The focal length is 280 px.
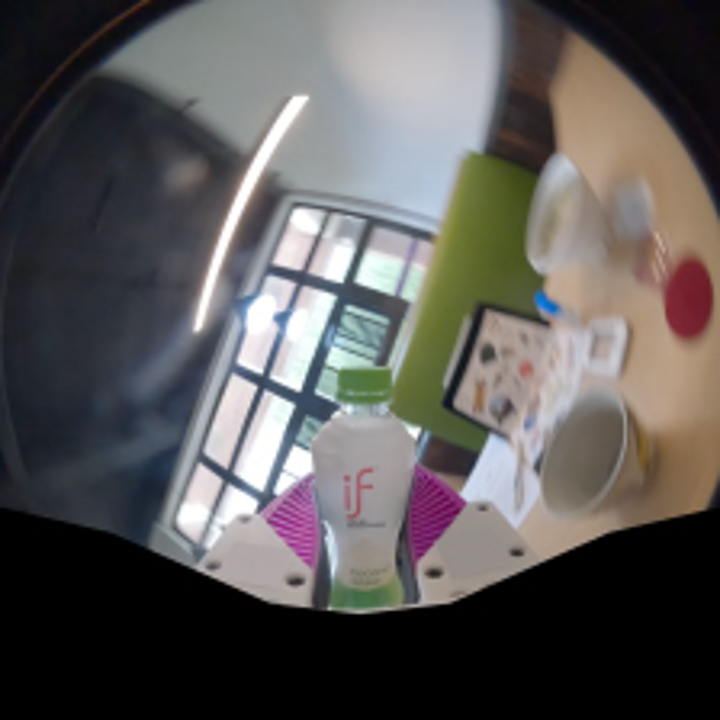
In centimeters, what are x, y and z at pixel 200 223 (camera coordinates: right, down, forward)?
(-166.7, -141.5, 233.5)

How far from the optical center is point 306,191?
2.933 metres

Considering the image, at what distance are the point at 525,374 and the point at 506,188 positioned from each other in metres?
1.007

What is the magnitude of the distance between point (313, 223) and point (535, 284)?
3033mm

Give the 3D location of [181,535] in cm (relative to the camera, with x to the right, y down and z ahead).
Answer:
(-261.2, 257.6, 280.9)

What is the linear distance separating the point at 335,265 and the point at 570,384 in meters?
3.165

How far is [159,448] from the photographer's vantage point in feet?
8.833

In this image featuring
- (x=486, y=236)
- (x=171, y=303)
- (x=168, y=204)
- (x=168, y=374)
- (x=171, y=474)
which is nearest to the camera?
(x=486, y=236)

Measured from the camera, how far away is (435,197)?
2.178 metres

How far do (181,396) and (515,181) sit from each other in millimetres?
3736

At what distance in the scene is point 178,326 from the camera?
8.508 feet

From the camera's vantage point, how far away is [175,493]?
9.632 ft

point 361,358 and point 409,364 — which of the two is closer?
point 409,364

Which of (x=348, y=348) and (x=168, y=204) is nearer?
(x=168, y=204)

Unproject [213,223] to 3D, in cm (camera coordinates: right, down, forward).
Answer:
(-159.1, -147.0, 248.7)

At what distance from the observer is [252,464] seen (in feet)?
10.332

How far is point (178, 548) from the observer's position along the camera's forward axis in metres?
2.641

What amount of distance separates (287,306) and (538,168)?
9.802ft

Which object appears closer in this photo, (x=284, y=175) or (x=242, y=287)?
(x=284, y=175)

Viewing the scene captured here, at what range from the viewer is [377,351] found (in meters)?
3.072

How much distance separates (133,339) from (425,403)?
8.817ft

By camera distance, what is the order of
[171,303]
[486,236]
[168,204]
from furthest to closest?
[171,303] → [168,204] → [486,236]

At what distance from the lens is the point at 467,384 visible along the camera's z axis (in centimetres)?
56.5
